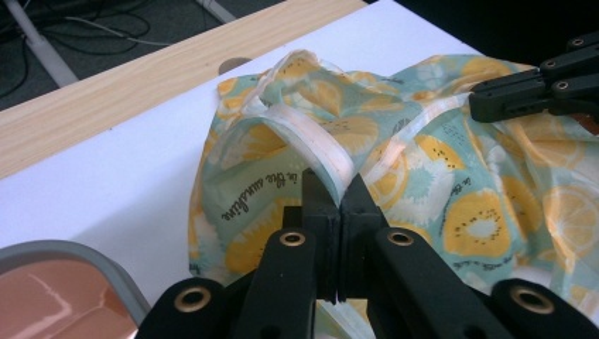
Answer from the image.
How far off is the surface at (225, 54) from whoever took this picture in inches?
=> roughly 14.1 in
Tell me the distance between the camera and the surface at (14, 116). In inches, please.
=> roughly 11.0 in
bag visible?
=> yes
